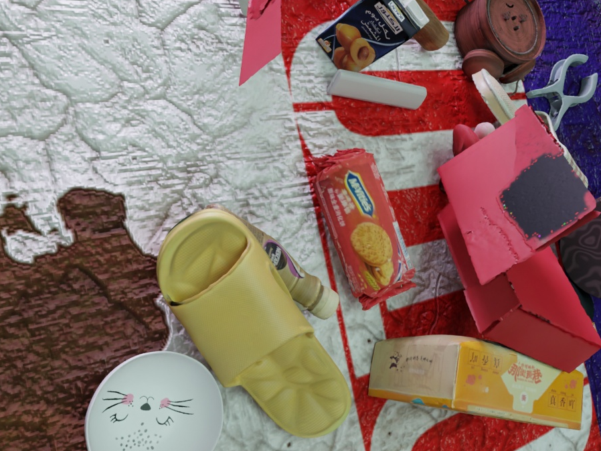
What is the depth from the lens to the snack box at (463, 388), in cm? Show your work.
Edges: (371, 359), (583, 394)
True span across the view ≈ 24.2 cm
Span in pixels = √((583 − 371)² + (394 − 359)²) = 215 px
Focal length ≈ 610 px
Depth = focal length × true span ÷ span in pixels = 610 × 24.2 ÷ 215 = 68.7 cm
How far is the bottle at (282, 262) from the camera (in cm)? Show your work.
Edges: (210, 204), (334, 314)
True span across the view ≈ 16.5 cm
Span in pixels = √((334 − 210)² + (314 − 204)²) = 166 px
Depth = focal length × true span ÷ span in pixels = 610 × 16.5 ÷ 166 = 60.6 cm
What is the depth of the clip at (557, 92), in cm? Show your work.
Edges: (550, 118), (597, 73)
True span across the view ≈ 10.1 cm
Span in pixels = √((597 − 550)² + (118 − 73)²) = 65 px
Depth = focal length × true span ÷ span in pixels = 610 × 10.1 ÷ 65 = 94.8 cm
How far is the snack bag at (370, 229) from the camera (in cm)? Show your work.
Edges: (337, 151), (389, 297)
True span across the view ≈ 17.2 cm
Span in pixels = √((389 − 337)² + (297 − 151)²) = 155 px
Depth = focal length × true span ÷ span in pixels = 610 × 17.2 ÷ 155 = 67.7 cm
